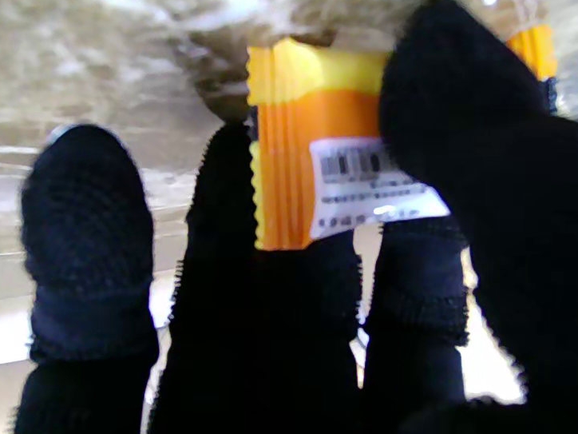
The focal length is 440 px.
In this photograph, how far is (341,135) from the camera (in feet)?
0.278

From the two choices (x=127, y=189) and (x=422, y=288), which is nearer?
(x=127, y=189)

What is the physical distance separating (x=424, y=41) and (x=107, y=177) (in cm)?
5.8

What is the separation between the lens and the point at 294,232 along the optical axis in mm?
85

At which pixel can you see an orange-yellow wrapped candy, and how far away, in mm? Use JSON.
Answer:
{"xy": [317, 167], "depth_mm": 84}

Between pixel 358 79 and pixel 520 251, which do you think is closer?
pixel 520 251

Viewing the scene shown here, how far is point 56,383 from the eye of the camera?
7.8 cm

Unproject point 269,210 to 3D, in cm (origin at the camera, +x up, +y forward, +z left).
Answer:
(0.1, 8.5, 0.4)

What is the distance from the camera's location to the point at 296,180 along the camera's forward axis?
0.276 ft

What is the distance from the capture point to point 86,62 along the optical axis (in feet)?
0.271

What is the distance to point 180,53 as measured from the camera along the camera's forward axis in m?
0.085

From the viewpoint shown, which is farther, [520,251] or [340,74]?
[340,74]

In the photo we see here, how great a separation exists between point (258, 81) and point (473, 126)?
0.134 ft

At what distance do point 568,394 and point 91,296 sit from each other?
69mm

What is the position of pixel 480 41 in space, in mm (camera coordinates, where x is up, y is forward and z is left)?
(28, 72, -31)

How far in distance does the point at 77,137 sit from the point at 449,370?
0.095 m

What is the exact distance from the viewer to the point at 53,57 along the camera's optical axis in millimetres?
79

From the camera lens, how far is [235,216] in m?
0.093
